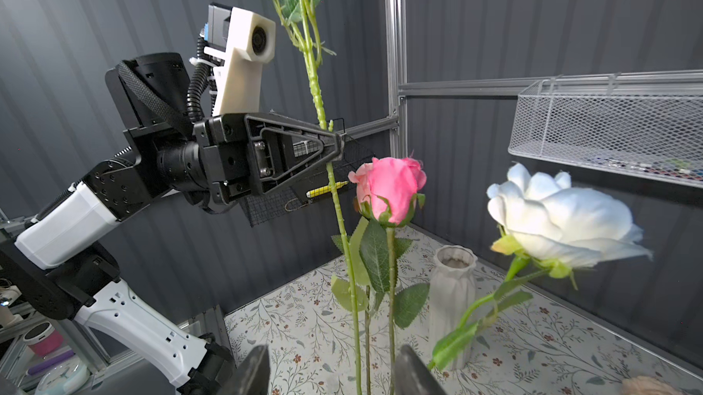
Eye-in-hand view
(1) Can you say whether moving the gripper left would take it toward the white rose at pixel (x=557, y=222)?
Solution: no
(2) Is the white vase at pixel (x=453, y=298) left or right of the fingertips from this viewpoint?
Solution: right
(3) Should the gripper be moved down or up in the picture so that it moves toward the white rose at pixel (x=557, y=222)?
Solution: up
